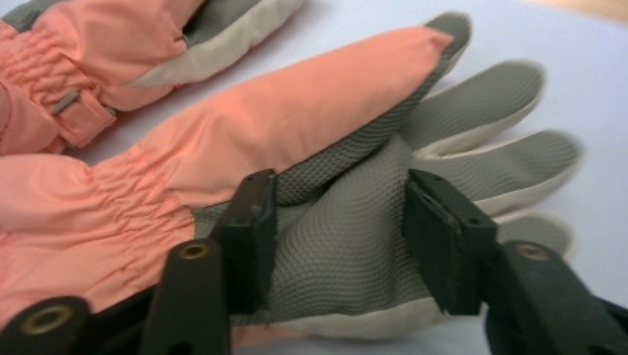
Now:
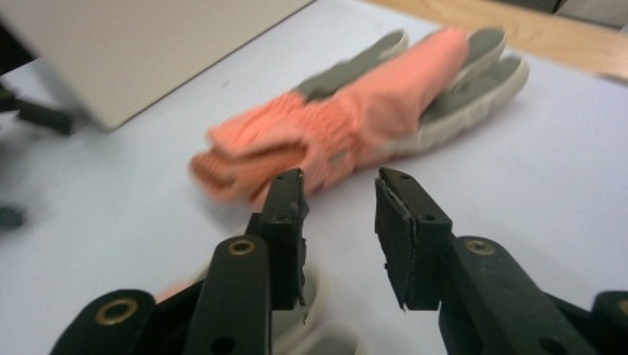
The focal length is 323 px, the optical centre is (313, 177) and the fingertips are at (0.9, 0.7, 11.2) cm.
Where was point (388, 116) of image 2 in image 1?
[126, 34]
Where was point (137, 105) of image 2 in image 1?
out of view
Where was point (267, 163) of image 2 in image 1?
out of view
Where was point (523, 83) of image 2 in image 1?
out of view
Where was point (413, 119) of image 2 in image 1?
[170, 33]
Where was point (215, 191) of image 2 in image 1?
out of view
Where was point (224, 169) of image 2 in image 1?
out of view
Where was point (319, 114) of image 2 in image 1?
[19, 49]
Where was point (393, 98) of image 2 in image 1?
[122, 6]
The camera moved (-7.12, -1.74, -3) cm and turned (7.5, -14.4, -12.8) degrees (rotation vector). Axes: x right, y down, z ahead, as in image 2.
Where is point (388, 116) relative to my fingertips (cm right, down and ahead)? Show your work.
Match in image 1: (126, 34)
Lens distortion: small
Corrected for the turn = (126, 34) rotated by (-7.5, 14.4, 12.8) degrees = (254, 68)
Disparity in x = 254 − 388 = -134 px
Pixels from centre = 254 − 313 = -59 px
Depth = (focal length × move right − pixels from centre × move ahead) / disparity = (323 × (-7.12) − (-59) × (-3)) / (-134) = (-2299.76 − 177) / (-134) = -2476.76 / (-134) = 18.5 cm
Right of the camera = (x − centre x) × depth / focal length = (388 − 313) × 18.5 / 323 = 4.3 cm
Down from the camera = (y − centre y) × depth / focal length = (116 − 177) × 18.5 / 323 = -3.5 cm
From the fingertips = (right, down, depth) − fingertips = (4.3, -3.5, 18.5) − (0.9, 0.7, 11.2) = (3.4, -4.2, 7.3) cm
Would the fingertips close on that exact spot? no
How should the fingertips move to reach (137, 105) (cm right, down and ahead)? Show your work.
Match in image 1: out of view, so can't triangulate
Depth ≈ 28.7 cm
Right of the camera ≈ -15.8 cm
Down from the camera ≈ -6.4 cm
From the fingertips = (right, down, depth) − fingertips = (-15.8, -6.4, 28.7) − (0.9, 0.7, 11.2) = (-16.7, -7.1, 17.5) cm
Would the fingertips close on that exact spot? no
